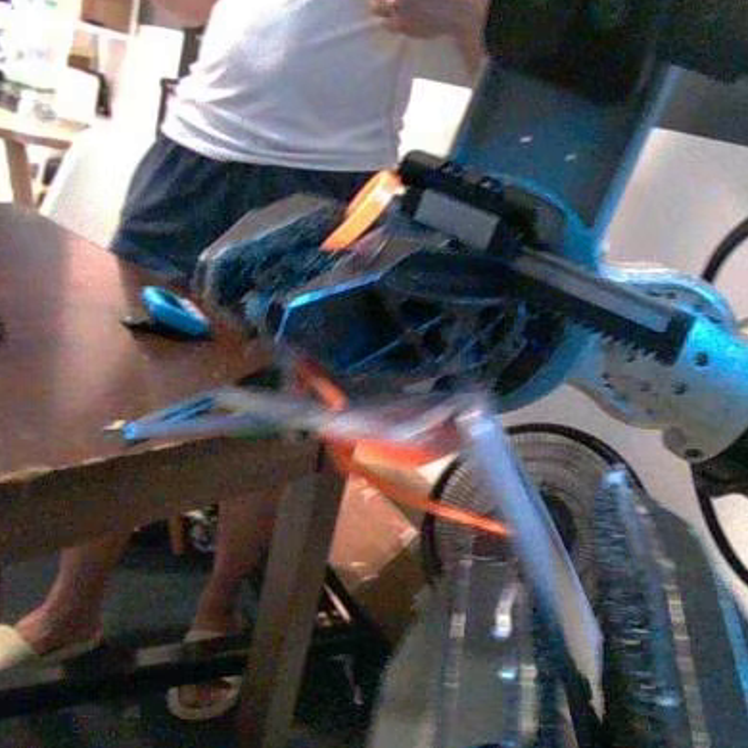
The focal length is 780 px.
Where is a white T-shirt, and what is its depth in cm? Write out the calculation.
Position in the image: (298, 81)
Endpoints: (205, 32), (408, 51)
Apparent span = sqrt((408 - 205)**2 + (51 - 32)**2) = 204 px
Actual span ~ 25.4 cm
Distance = focal length * actual span / apparent span = 780 * 25.4 / 204 = 97.1 cm
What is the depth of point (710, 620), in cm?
7.6
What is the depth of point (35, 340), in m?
0.659
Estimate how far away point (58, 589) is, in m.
1.093
